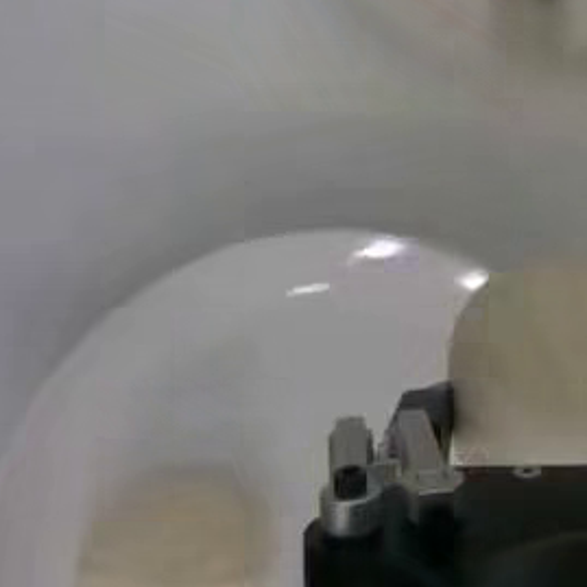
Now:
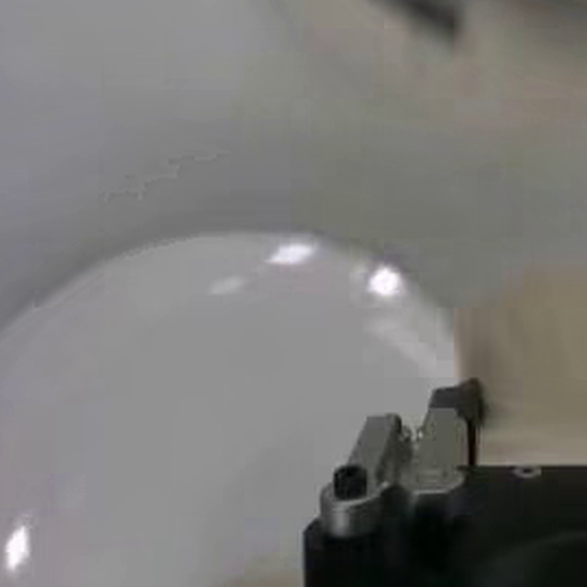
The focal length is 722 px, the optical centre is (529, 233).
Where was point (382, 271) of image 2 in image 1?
[471, 271]
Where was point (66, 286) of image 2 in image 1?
[135, 298]
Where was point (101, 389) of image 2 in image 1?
[178, 408]
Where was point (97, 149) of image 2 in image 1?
[158, 151]
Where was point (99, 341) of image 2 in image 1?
[172, 356]
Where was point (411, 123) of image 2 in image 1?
[486, 103]
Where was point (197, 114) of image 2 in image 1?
[260, 107]
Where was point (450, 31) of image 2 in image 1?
out of view
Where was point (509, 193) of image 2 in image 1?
out of view
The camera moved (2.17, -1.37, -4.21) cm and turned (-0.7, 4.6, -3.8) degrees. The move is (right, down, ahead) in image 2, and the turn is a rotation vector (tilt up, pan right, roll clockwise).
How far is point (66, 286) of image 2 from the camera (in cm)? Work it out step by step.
Same point in image 1: (135, 298)
Lens distortion: small
Corrected for the turn = (135, 298) rotated by (0.7, -4.6, 3.8) degrees = (53, 263)
Shift in y = 263 - 286 = -23 px
Pixels from centre = 263 - 233 = 30 px
Depth = (focal length * move down - pixels from centre * move ahead) / shift = (722 * (-1.37) - 30 * (-4.21)) / (-23) = (-989.14 - (-126.3)) / (-23) = -862.84 / (-23) = 37.5 cm
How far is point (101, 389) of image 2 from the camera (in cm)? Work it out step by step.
Same point in image 1: (178, 408)
Lens distortion: small
Corrected for the turn = (178, 408) rotated by (0.7, -4.6, 3.8) degrees = (93, 380)
Shift in y = 380 - 389 = -9 px, too small to triangulate
Depth: about 38.8 cm
